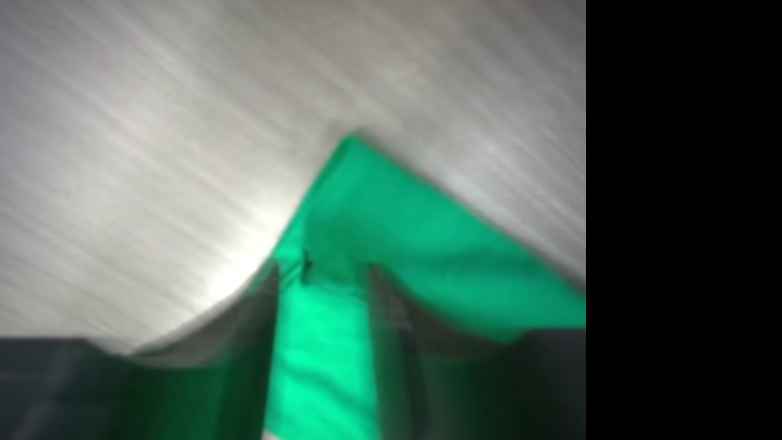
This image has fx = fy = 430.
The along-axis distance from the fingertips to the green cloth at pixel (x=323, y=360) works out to 1.5 cm.
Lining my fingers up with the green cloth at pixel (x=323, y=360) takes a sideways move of 0.3 cm to the left.
